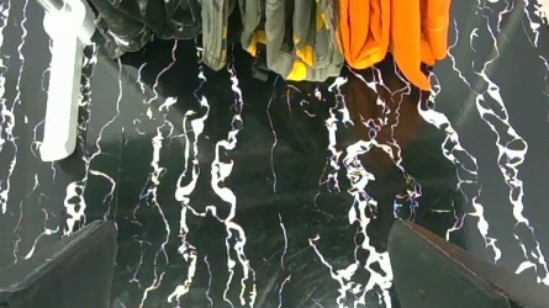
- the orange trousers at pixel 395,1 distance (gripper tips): 0.301 meters
